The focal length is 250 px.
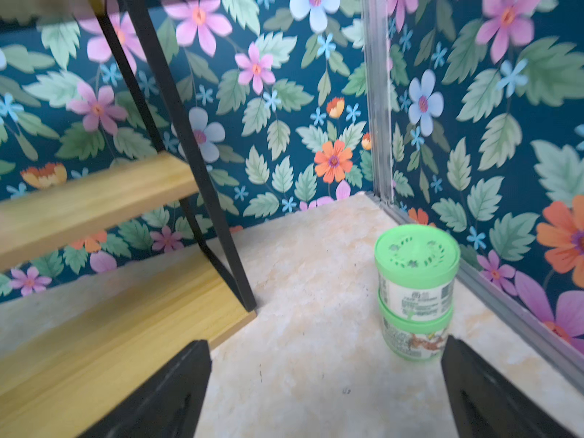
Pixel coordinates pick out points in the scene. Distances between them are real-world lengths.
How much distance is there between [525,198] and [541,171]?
3.4 centimetres

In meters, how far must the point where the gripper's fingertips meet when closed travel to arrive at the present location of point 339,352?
0.181

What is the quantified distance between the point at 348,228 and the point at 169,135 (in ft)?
1.165

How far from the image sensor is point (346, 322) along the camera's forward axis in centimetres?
27.8

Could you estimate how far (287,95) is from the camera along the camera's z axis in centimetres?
46.5

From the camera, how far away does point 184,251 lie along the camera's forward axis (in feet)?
1.662

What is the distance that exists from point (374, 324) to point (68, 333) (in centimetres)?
39.8

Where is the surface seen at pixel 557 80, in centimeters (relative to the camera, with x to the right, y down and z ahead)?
(25.7, -12.5, 20.6)

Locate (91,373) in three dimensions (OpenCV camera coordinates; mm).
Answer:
(-218, 158, 302)

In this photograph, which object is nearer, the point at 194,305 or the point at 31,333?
the point at 194,305

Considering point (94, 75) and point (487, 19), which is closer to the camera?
point (487, 19)

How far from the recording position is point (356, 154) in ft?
1.758

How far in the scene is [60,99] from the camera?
426mm

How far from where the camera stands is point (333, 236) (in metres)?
0.426

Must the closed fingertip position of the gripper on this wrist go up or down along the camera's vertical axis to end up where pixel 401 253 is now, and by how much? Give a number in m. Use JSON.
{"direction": "up", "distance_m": 0.020}

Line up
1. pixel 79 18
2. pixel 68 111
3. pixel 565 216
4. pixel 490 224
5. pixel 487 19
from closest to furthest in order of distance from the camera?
pixel 565 216 < pixel 487 19 < pixel 490 224 < pixel 79 18 < pixel 68 111

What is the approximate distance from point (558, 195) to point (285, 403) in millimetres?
334

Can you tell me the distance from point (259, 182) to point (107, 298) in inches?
12.33

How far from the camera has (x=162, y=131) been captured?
457mm

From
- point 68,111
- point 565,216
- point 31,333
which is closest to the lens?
point 565,216

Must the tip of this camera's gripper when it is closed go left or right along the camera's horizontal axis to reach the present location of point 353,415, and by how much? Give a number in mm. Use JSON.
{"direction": "right", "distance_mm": 41}

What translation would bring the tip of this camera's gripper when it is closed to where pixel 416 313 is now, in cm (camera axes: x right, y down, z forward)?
(9.4, 2.6, 10.3)

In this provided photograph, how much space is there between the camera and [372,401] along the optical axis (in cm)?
21.0

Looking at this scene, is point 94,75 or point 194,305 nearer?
point 194,305

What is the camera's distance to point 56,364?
324 mm

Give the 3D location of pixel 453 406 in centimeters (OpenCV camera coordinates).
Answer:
(5.7, 6.1, 8.1)
